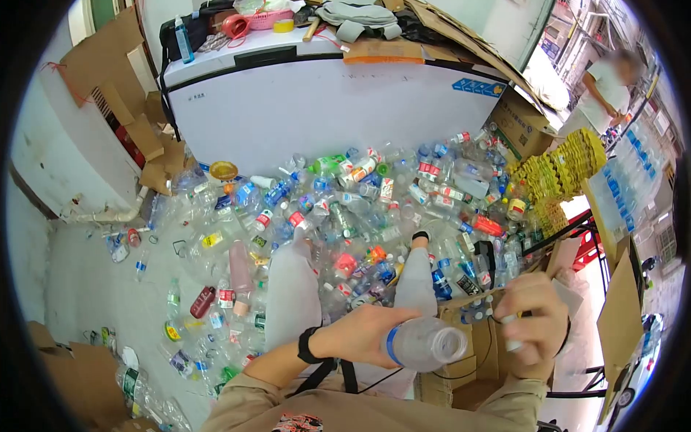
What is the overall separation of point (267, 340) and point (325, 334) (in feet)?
1.024

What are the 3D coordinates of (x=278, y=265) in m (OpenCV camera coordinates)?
(-0.173, 0.127, 0.551)

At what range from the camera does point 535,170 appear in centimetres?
103.6

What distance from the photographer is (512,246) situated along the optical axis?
1.113m

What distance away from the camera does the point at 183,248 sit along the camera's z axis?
38.24 inches

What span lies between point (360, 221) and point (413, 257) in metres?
0.292

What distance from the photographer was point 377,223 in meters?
1.012

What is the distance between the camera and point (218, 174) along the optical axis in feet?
3.632

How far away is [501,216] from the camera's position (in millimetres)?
1067

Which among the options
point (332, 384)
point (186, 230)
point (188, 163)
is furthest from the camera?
point (188, 163)

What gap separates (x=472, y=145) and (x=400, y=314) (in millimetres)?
1426

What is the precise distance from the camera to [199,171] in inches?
45.37

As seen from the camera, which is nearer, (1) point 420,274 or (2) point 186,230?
(1) point 420,274

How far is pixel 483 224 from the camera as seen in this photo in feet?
3.704

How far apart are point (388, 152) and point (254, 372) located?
122.1 centimetres

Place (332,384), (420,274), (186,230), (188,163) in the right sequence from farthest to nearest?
(188,163)
(186,230)
(420,274)
(332,384)

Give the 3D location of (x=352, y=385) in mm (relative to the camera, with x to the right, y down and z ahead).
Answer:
(16, 427, 447)

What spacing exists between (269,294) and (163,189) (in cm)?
128.4

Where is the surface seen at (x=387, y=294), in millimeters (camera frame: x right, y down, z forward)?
(184, 347, 934)

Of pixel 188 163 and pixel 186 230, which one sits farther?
pixel 188 163

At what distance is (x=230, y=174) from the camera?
3.648 feet

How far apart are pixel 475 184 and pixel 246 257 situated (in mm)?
1338
